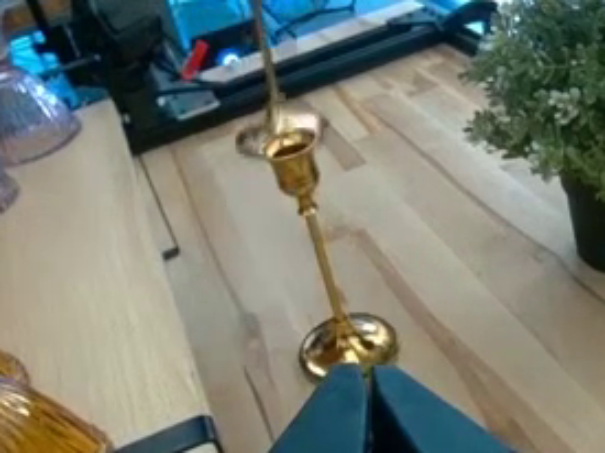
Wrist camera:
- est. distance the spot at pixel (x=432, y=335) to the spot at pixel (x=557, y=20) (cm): 20.5
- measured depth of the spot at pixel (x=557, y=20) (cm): 39.2
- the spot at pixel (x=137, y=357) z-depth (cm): 28.7
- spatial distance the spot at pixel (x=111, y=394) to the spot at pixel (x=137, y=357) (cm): 2.0
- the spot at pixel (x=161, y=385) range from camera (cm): 26.9
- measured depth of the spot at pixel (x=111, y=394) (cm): 27.3
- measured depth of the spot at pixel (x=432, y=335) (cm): 46.9
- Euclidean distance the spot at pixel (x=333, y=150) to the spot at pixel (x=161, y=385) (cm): 47.9
